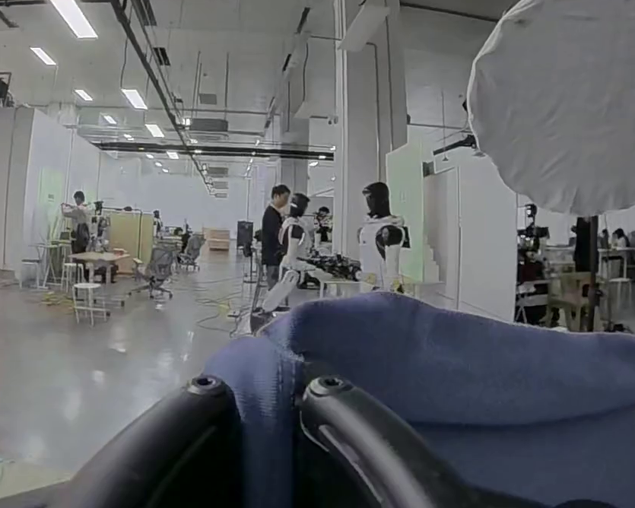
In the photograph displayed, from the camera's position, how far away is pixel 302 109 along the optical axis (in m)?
7.44

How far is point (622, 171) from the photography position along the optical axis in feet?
3.92

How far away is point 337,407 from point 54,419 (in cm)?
284.9

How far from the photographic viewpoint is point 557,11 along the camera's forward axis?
0.95 metres

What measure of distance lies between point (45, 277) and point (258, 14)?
570.5 cm

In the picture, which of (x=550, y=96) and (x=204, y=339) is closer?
(x=550, y=96)

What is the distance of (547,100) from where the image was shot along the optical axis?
1.15 meters

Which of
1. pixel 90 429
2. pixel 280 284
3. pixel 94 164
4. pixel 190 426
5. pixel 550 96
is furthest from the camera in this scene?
pixel 94 164

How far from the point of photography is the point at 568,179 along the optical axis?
130.5 centimetres

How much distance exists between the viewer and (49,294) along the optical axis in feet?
17.44

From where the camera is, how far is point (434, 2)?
635.7 centimetres

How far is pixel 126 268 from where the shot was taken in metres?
6.35

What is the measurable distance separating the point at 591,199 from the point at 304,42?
22.161 feet

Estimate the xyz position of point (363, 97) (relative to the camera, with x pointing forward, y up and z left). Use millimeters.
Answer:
(6197, 2318, -733)

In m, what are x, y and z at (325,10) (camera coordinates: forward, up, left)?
(6.357, 3.978, -0.216)

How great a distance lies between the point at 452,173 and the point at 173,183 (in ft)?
16.17

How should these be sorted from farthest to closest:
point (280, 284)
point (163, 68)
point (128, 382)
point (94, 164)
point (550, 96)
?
point (163, 68) > point (94, 164) > point (280, 284) > point (128, 382) > point (550, 96)

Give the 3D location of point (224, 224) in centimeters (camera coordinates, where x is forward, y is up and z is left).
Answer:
(732.8, 48.6, 159.0)

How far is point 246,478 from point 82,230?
6537 millimetres

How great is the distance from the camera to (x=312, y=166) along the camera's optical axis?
761.3cm

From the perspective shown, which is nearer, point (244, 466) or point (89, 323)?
point (244, 466)

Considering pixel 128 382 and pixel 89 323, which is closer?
pixel 128 382

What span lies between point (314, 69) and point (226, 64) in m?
1.76
